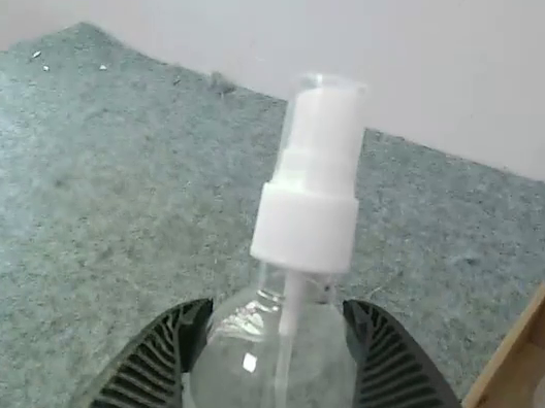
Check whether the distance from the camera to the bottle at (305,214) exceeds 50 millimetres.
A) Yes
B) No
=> A
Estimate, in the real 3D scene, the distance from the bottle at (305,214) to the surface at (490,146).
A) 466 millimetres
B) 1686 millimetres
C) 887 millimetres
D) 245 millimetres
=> A
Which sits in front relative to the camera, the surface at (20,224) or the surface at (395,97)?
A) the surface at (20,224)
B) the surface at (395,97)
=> A
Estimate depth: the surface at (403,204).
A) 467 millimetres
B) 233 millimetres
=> A
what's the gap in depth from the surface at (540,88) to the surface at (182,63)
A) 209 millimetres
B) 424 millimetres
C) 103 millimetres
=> A
